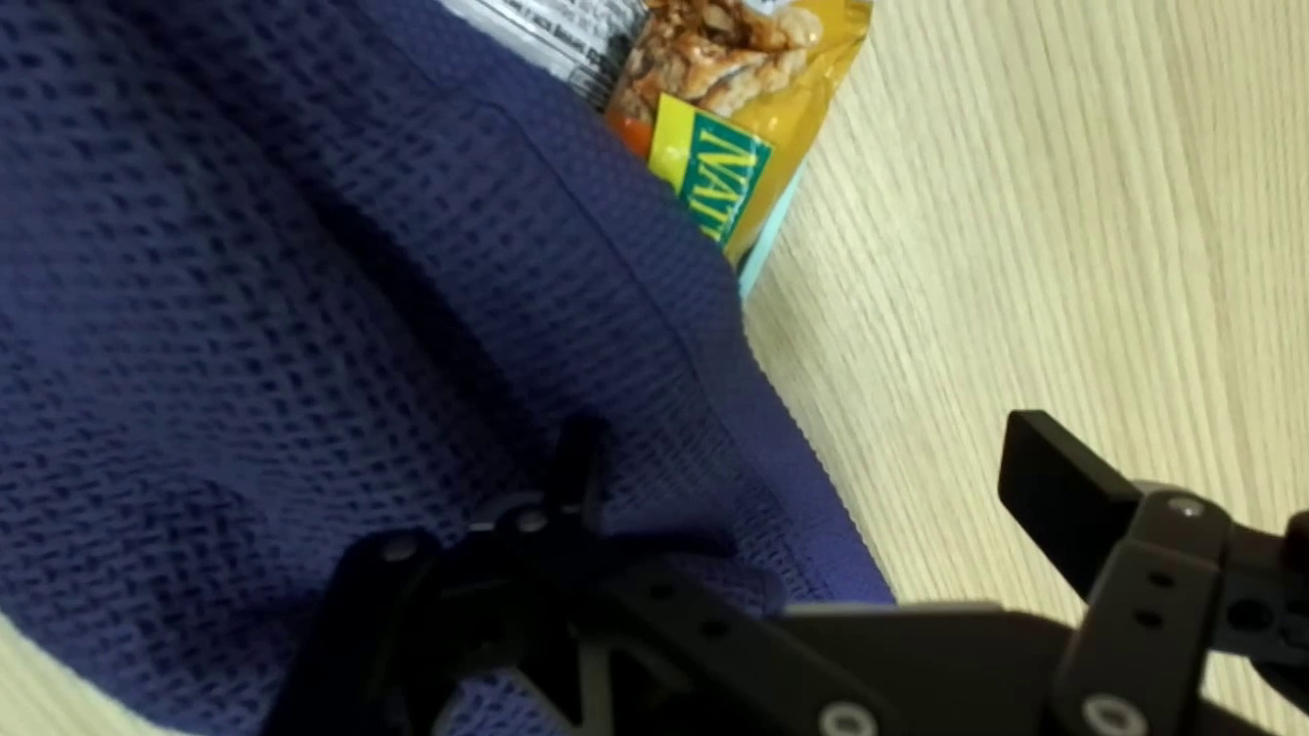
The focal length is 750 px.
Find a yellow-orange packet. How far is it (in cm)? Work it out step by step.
Pixel: (738, 62)
Endpoints: (633, 48), (813, 139)
Apparent size = √((813 - 633)² + (139 - 48)²) = 202 px
Physical size ≈ 4.1 cm
Distance from the camera = focal length · physical size / apparent size = 750 · 4.1 / 202 = 15.2 cm
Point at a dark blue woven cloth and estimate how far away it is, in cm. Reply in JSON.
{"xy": [352, 267], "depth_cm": 12.9}
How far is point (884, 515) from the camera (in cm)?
23.2
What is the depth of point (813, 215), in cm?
20.2
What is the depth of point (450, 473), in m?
0.14
